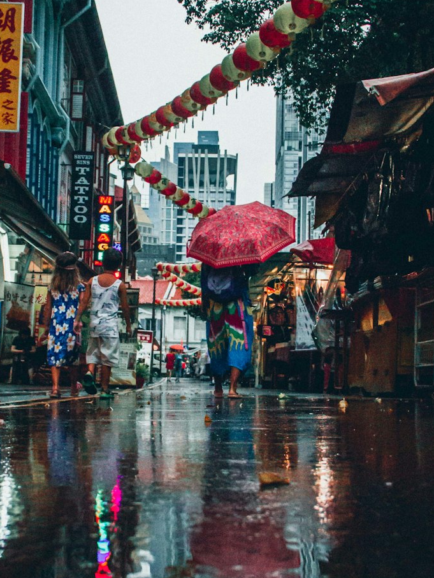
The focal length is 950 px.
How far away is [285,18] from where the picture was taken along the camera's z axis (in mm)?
12233

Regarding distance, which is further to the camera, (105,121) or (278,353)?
(105,121)

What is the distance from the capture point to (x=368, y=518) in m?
2.50

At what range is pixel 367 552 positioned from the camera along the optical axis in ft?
6.68

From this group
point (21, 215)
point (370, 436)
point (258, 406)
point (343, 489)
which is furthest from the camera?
point (21, 215)

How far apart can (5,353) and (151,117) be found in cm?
556

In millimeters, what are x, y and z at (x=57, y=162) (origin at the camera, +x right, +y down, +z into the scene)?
(-4682, -3726, 27919)

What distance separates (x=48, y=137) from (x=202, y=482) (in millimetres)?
24386

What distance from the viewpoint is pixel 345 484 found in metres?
3.24

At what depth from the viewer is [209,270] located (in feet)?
40.1

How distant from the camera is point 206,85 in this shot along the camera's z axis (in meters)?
15.1

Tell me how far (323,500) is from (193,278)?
134 ft

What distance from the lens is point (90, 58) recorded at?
3427 cm

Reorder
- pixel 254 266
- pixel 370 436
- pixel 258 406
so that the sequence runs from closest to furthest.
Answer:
pixel 370 436 → pixel 258 406 → pixel 254 266

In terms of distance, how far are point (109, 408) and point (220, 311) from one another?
3583 mm

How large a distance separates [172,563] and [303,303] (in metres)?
18.6

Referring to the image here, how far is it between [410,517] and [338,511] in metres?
0.20

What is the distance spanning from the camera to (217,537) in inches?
86.4

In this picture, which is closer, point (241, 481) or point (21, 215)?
point (241, 481)

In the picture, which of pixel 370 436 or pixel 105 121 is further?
pixel 105 121

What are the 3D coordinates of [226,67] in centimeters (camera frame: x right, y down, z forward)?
(14, -334, 1430)

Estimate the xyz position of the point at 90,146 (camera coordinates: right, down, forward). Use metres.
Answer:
(-4.87, -5.48, 36.46)

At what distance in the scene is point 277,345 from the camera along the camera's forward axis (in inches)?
1035
